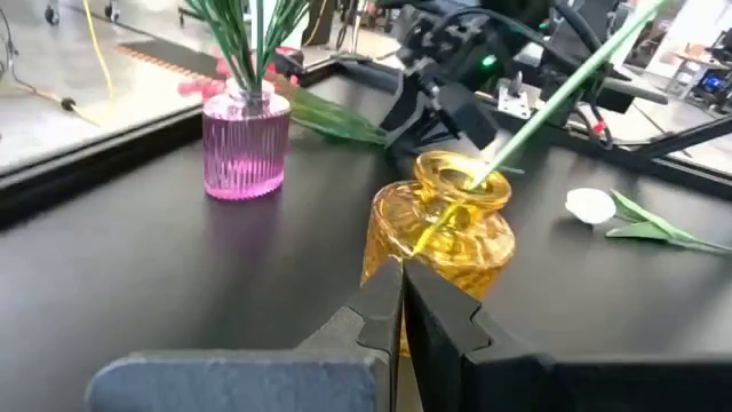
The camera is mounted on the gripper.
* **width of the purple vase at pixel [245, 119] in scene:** 6.0 cm.
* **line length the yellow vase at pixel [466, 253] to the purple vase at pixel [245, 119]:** 17.7 cm.
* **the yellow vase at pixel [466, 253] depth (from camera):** 16.3 cm.
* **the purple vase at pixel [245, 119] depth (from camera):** 25.4 cm.
